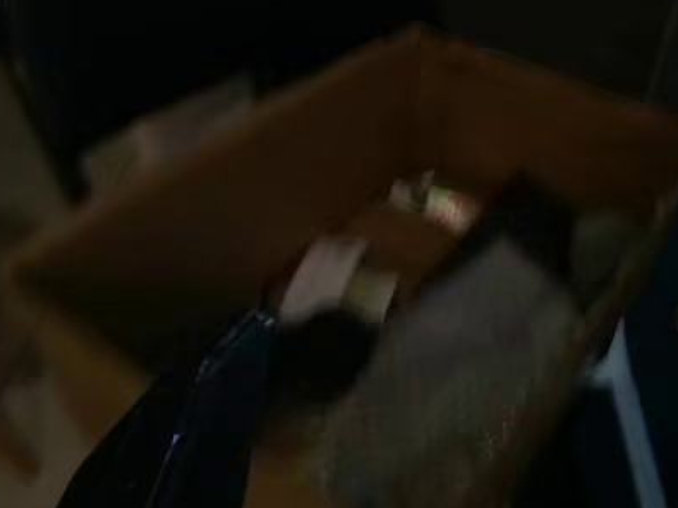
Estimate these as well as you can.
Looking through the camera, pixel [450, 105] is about 27.0 inches away.
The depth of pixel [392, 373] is 19.7 inches.
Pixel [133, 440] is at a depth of 3.1 inches.
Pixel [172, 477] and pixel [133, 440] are 0.3 inches apart.
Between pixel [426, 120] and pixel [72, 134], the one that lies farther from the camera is pixel [426, 120].
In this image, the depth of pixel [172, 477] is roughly 2.9 inches.
